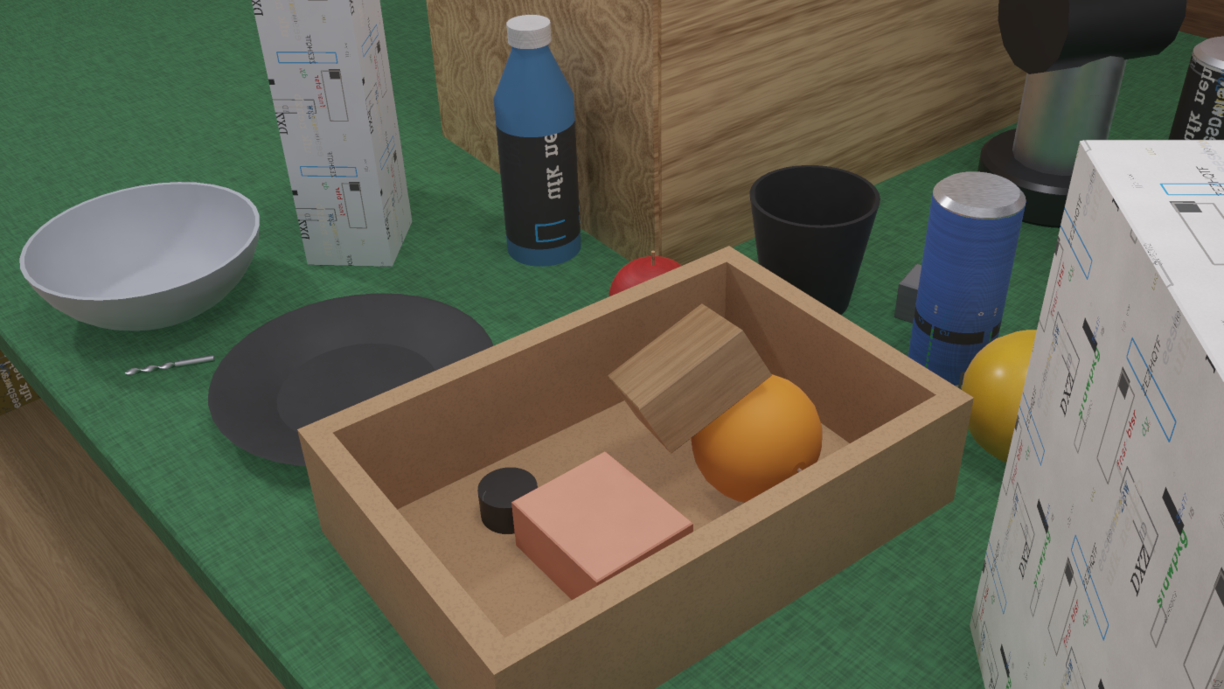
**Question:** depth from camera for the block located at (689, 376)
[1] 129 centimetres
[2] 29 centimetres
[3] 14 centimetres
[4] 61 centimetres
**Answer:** 4

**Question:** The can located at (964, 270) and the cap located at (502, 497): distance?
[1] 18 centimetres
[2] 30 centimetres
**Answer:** 2

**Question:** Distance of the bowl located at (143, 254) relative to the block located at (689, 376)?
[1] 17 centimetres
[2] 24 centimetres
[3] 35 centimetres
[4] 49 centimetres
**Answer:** 4

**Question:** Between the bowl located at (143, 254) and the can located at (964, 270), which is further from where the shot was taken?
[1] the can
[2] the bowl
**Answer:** 2

